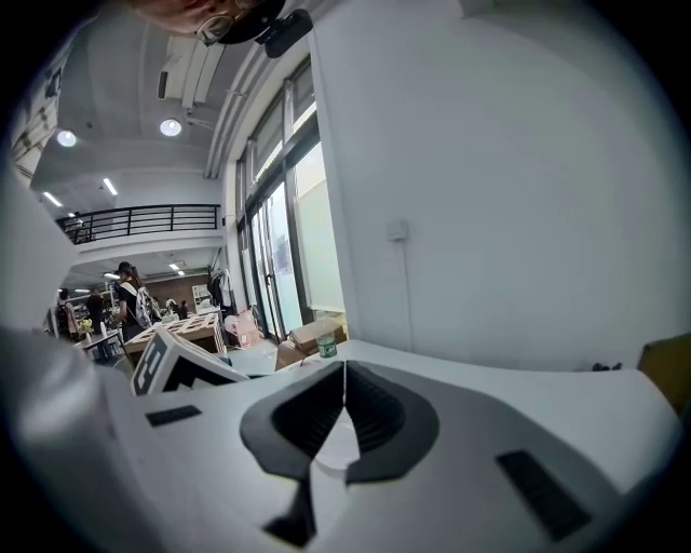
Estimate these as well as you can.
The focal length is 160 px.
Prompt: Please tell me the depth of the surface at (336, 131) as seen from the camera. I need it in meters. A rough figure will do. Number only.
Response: 0.80

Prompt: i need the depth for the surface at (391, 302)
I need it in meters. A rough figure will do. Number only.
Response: 0.72

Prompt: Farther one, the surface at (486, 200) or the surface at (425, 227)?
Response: surface at (425, 227)

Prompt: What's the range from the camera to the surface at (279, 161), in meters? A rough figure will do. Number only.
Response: 1.68

